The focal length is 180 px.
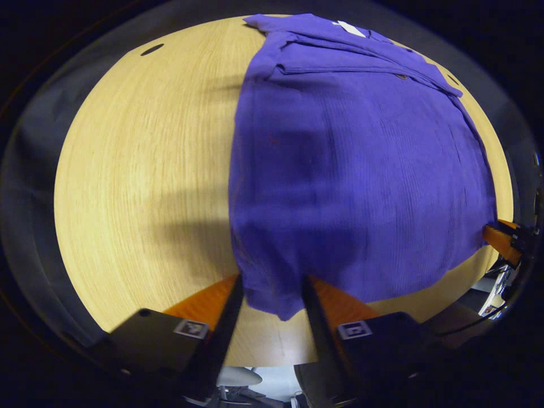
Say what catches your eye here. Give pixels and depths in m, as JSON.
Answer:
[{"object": "round wooden table", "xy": [147, 170], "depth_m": 0.143}, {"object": "purple garment", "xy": [350, 170], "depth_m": 0.142}]

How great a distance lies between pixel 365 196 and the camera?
0.473ft

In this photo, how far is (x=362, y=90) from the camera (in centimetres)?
14.7

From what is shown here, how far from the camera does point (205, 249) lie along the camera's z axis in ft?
0.478

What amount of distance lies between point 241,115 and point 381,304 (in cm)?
26.5

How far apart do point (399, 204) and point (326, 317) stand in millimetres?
135

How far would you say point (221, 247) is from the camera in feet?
0.479

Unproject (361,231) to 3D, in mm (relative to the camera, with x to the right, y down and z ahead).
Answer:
(80, 27, 146)

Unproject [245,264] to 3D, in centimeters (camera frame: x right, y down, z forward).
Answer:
(-2.3, 5.8, 14.4)

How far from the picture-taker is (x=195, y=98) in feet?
0.478

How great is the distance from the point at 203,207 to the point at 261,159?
0.066 metres

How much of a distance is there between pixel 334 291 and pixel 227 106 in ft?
0.655

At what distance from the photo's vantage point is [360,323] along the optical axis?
0.061m

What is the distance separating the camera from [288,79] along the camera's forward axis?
0.485ft

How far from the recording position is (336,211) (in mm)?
145
